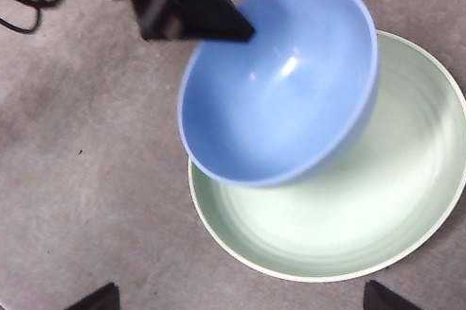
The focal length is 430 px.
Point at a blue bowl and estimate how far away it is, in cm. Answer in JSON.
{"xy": [275, 105], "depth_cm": 30.8}
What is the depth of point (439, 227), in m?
0.283
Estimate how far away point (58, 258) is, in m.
0.372
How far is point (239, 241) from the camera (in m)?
0.311
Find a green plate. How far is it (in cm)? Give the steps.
Position in the image: (346, 222)
Opposite edges: (232, 255), (462, 95)
Span in the image = sqrt((462 - 232)^2 + (255 - 95)^2) = 280 px
Real span ≈ 18.6 cm
Distance from the camera = focal length * real span / span in the image = 430 * 18.6 / 280 = 28.6 cm
